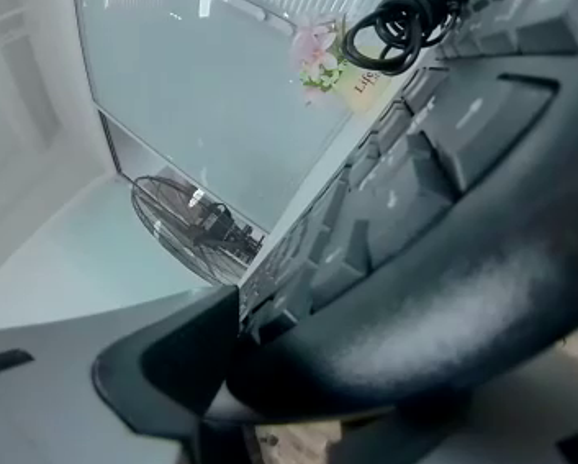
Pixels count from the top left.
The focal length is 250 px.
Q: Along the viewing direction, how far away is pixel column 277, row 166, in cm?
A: 99.3 cm
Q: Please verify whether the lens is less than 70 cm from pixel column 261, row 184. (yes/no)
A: No
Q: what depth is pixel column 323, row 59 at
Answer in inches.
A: 12.1 in
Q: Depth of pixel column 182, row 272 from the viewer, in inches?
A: 76.6 in
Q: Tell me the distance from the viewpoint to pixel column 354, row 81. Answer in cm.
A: 34.9 cm
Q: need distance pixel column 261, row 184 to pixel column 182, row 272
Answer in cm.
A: 122.6 cm
